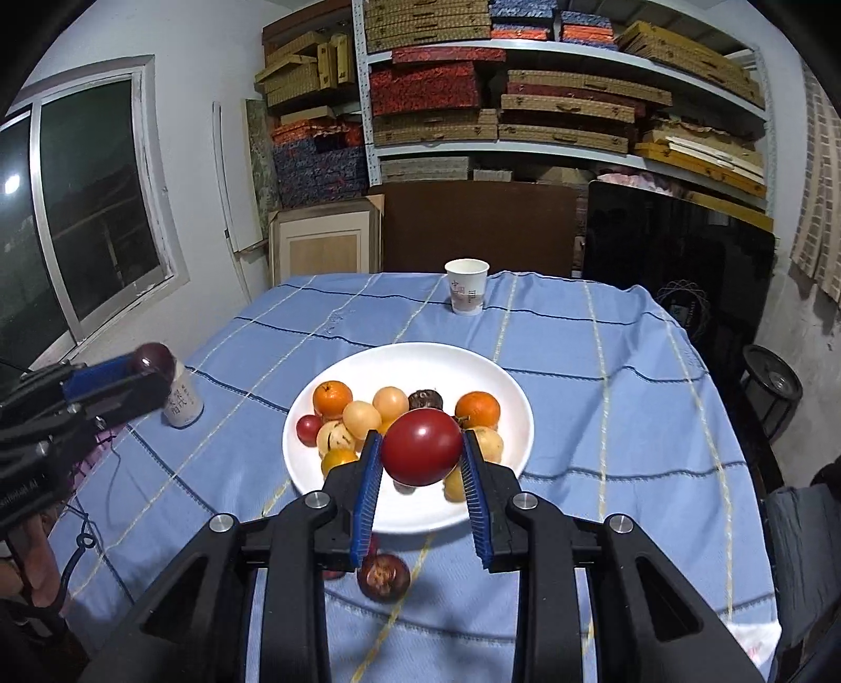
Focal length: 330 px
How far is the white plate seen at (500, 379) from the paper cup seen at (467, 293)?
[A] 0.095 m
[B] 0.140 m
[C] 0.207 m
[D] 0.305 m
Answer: C
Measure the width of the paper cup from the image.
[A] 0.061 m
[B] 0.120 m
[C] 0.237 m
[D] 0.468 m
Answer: A
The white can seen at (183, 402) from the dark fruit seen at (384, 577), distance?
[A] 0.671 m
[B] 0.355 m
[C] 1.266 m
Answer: B
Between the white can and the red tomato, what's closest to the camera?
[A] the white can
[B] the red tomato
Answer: B
